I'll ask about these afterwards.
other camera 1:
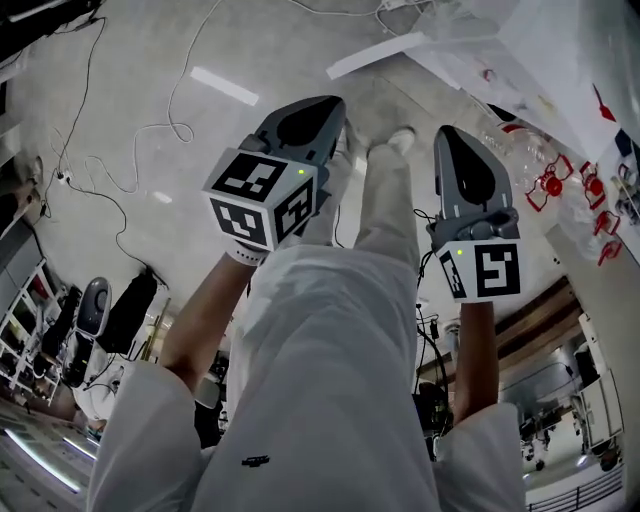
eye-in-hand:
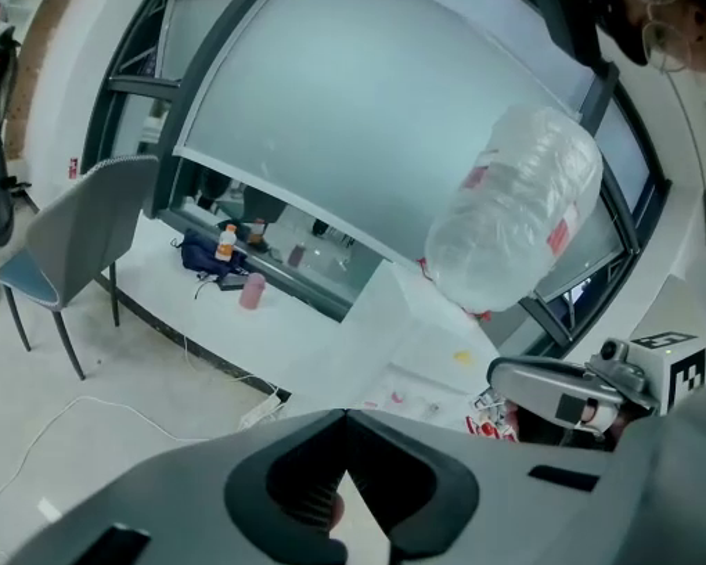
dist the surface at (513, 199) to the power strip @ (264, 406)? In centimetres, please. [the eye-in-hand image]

Around 105.2 centimetres, point to point.

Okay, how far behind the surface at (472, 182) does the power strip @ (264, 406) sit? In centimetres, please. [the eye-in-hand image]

It's 40.9 centimetres deeper.

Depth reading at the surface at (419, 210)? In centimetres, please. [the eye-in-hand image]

Somewhere near 89.5 centimetres.

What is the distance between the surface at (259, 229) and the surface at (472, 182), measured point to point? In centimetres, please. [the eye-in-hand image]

My estimate is 104.8 centimetres.

